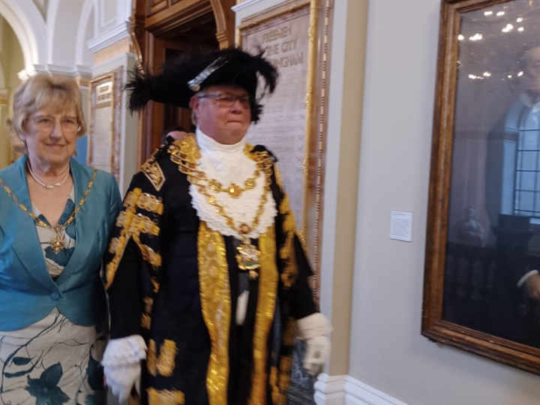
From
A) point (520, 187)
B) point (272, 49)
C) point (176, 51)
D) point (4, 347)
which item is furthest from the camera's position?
point (176, 51)

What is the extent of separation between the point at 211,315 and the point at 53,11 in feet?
24.9

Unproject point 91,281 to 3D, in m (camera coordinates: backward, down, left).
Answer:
(-1.66, 0.26, 0.58)

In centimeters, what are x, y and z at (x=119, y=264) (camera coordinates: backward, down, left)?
(-154, 19, 45)

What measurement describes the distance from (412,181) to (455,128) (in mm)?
325

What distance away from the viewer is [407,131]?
2360 mm

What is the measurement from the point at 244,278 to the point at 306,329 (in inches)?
12.1

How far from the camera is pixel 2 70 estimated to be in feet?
40.6

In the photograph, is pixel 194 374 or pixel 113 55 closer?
pixel 194 374

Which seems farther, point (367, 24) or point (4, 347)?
point (367, 24)

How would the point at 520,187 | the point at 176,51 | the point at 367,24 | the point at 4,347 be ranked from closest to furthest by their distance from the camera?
the point at 4,347 < the point at 520,187 < the point at 367,24 < the point at 176,51

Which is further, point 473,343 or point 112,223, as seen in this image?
point 473,343

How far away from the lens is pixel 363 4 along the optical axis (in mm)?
2569

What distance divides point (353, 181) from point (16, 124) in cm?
159

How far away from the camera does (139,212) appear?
1559 mm

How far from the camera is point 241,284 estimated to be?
1.61 meters

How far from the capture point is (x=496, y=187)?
1.99 metres

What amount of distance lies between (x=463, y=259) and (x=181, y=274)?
118 centimetres

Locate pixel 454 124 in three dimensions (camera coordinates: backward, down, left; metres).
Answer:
(-2.12, -0.32, -0.76)

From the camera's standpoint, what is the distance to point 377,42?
251cm

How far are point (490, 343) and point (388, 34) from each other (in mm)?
1459

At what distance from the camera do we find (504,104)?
1956 millimetres

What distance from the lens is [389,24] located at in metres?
2.45
